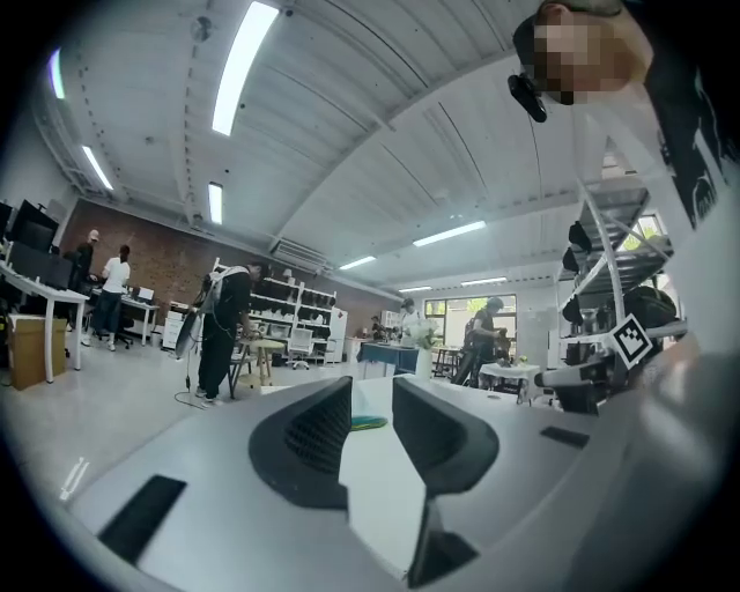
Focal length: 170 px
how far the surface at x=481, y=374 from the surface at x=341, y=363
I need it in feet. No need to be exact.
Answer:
~12 ft.
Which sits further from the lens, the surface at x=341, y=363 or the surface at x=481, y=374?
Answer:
The surface at x=341, y=363.
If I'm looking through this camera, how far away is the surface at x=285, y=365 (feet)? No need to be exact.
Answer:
~11 ft.
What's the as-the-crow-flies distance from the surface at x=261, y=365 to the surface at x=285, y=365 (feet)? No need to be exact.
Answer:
~7 ft.
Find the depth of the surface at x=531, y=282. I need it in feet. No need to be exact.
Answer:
~14 ft.
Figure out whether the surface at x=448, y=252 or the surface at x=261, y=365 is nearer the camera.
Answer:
The surface at x=261, y=365.
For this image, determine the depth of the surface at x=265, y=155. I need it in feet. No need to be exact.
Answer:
~5 ft.
